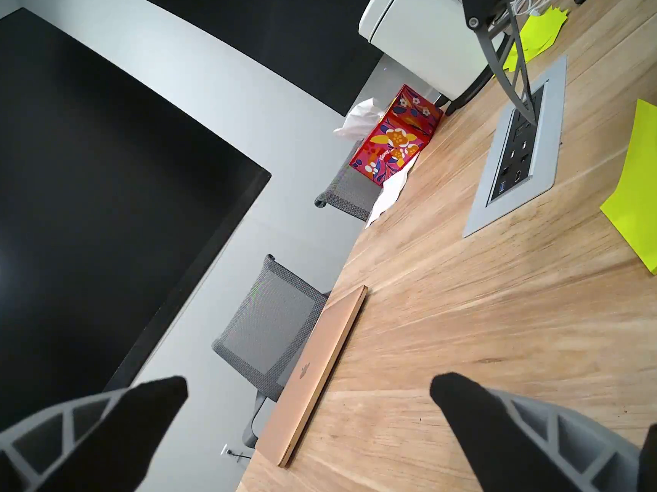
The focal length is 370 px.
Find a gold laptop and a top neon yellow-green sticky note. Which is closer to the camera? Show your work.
Gold laptop: pixel (291, 425), depth ≈ 52.8 cm
Top neon yellow-green sticky note: pixel (650, 199), depth ≈ 17.3 cm
Depths: 17.3 < 52.8
Closer to the camera: top neon yellow-green sticky note
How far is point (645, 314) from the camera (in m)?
0.162
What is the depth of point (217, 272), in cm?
244.7
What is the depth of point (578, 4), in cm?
42.4
